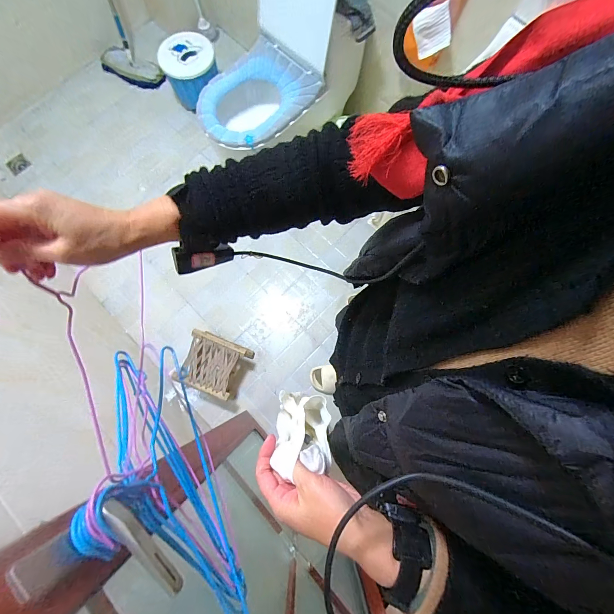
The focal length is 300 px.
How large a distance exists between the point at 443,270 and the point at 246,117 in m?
1.591

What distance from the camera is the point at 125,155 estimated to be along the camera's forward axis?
161.9cm

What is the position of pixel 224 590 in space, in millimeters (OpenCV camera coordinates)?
(-117, 406, 425)

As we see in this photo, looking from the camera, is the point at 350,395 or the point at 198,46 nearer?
the point at 350,395

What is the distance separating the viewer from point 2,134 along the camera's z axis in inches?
55.72

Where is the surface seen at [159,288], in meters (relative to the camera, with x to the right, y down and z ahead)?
(-0.650, -0.081, 1.304)

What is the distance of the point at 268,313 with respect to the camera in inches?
57.99

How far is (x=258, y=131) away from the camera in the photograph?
1166mm

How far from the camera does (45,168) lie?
157.2 centimetres

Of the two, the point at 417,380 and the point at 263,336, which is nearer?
the point at 417,380

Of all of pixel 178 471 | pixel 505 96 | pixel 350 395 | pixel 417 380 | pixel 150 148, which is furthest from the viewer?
pixel 150 148

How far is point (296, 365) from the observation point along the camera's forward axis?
54.99 inches

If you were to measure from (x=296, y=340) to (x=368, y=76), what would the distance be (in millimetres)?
1206

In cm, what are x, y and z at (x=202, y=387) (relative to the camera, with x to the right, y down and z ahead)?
(-42.7, 33.0, 121.5)

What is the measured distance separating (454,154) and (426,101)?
0.196 ft

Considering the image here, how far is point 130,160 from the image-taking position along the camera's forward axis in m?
1.652

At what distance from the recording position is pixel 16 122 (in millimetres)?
1402

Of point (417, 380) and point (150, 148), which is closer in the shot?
point (417, 380)

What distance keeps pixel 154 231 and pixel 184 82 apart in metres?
1.601

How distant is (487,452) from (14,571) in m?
0.383

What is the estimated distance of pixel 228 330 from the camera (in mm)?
1435

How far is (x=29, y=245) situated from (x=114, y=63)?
185.5cm

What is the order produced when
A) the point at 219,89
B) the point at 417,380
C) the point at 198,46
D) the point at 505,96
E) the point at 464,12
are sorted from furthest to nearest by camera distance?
the point at 198,46, the point at 219,89, the point at 464,12, the point at 417,380, the point at 505,96
